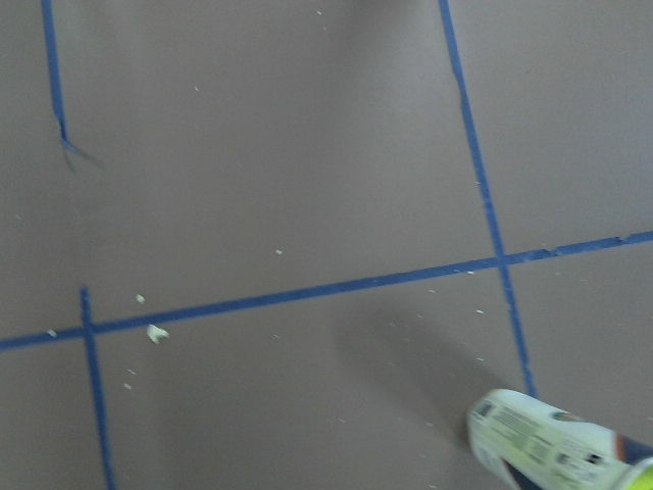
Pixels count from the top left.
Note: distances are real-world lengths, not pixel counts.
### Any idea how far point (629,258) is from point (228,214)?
Roughly 40.5 centimeters in a straight line.

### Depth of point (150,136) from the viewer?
Its depth is about 44.6 centimeters.

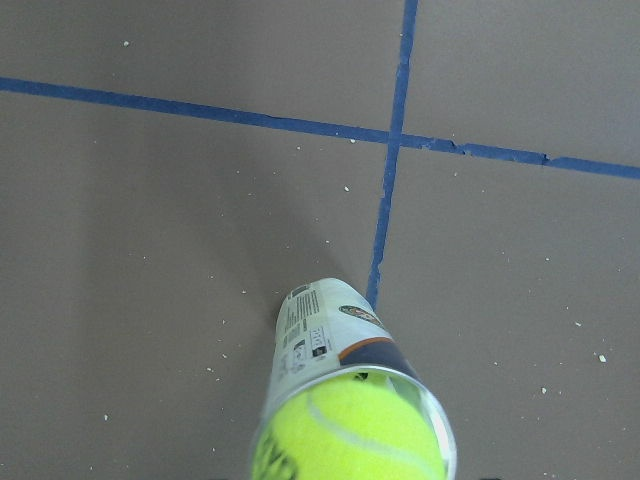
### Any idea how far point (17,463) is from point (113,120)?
Roughly 29.3 centimeters in a straight line.

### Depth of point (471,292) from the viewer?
Its depth is about 38.7 centimeters.

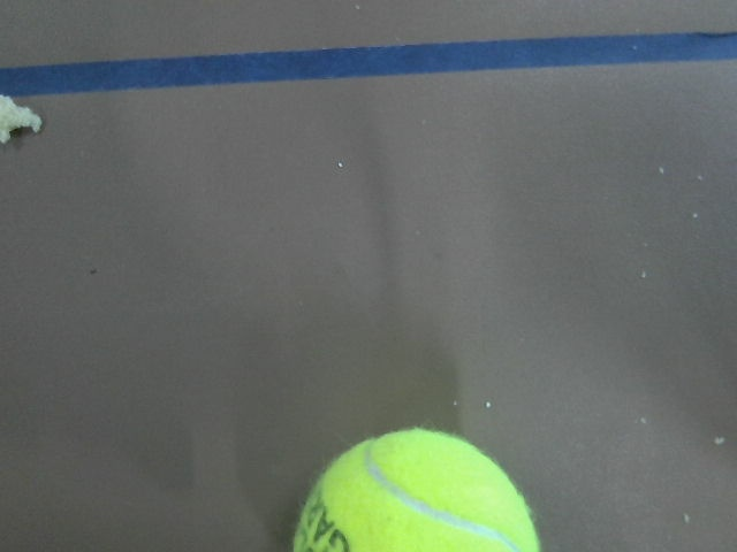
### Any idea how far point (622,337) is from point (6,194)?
Roughly 21.5 centimeters in a straight line.

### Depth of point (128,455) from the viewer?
Its depth is about 18.1 centimeters.

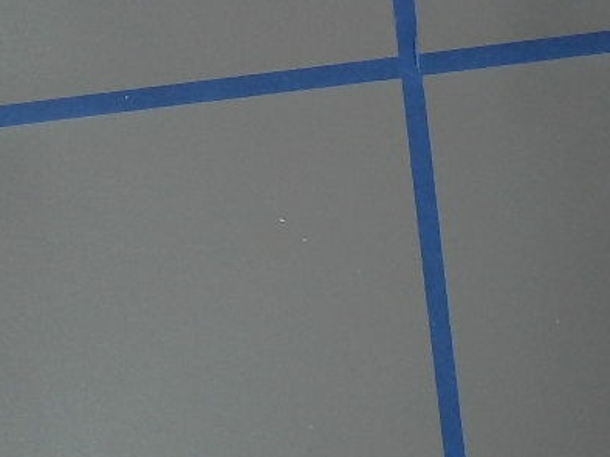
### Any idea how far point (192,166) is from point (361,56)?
Roughly 9.3 centimeters in a straight line.

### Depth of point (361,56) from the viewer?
Its depth is about 32.6 centimeters.

